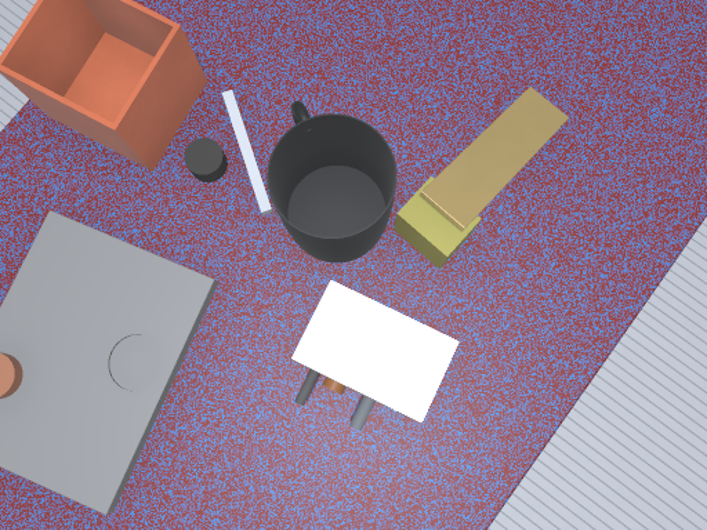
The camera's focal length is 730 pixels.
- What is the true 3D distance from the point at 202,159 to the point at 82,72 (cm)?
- 15 cm.
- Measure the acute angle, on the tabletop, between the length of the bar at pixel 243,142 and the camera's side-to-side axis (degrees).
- 71 degrees.
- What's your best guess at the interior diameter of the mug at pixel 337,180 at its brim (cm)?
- 9 cm.
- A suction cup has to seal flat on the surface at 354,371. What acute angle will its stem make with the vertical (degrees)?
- 0 degrees.
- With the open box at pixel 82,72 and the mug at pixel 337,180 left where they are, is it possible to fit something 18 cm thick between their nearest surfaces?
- No.
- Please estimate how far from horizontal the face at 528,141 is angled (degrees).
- 23 degrees.
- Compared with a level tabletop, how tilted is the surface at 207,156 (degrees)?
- 0 degrees.
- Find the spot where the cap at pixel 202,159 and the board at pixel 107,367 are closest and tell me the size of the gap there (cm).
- 8 cm.
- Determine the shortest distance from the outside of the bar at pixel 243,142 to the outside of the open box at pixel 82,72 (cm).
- 2 cm.
